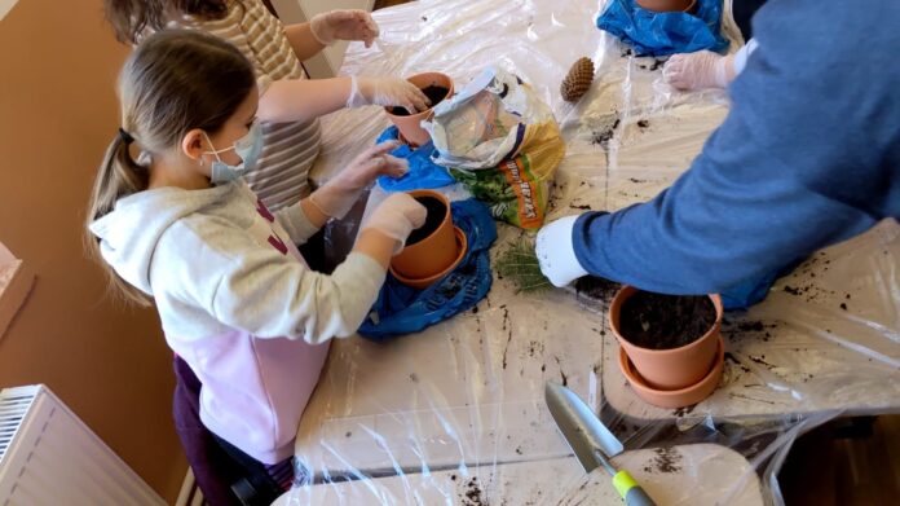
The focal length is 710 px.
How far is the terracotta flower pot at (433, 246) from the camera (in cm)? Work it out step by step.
Edges: (423, 190), (423, 288)
True size: about 14.1 cm
Size in the image = 288 - 190 = 98 px
Distance from the camera = focal length * true size / size in the image = 710 * 14.1 / 98 = 102.2 cm
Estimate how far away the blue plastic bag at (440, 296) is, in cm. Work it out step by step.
Edges: (486, 206), (370, 339)
True size: about 25.1 cm
Size in the image = sqrt((486 - 370)^2 + (339 - 206)^2) = 176 px
Distance from the camera = focal length * true size / size in the image = 710 * 25.1 / 176 = 101.3 cm
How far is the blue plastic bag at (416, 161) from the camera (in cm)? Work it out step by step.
Edges: (376, 181), (456, 181)
True size: about 13.4 cm
Size in the image = 456 - 376 = 80 px
Distance from the camera = focal length * true size / size in the image = 710 * 13.4 / 80 = 118.9 cm
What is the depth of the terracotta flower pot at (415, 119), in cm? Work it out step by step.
Edges: (438, 71), (403, 142)
True size: about 13.4 cm
Size in the image = sqrt((438 - 403)^2 + (142 - 71)^2) = 79 px
Distance from the camera = focal length * true size / size in the image = 710 * 13.4 / 79 = 120.4 cm
